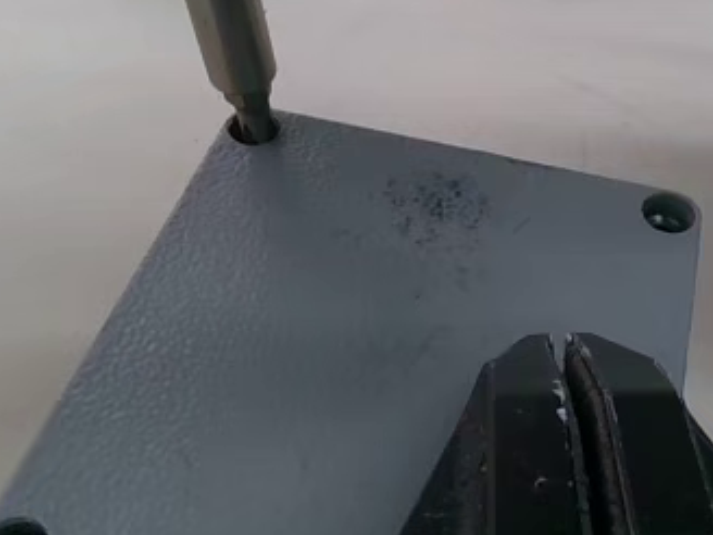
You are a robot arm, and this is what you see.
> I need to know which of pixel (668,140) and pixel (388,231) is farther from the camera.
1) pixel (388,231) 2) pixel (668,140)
2)
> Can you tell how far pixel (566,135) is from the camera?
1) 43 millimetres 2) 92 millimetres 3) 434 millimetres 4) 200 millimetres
4)
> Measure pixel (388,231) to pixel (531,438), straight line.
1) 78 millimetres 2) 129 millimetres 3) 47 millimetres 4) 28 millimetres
3)
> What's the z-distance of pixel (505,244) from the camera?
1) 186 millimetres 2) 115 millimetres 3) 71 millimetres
2)
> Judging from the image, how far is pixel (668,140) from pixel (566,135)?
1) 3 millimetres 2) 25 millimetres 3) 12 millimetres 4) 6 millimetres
2)
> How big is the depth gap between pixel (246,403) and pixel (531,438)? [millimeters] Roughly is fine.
26 millimetres
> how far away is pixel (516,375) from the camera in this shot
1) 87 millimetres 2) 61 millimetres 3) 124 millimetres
1)
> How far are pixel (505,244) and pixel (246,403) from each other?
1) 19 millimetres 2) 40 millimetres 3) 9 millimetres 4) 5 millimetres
2)
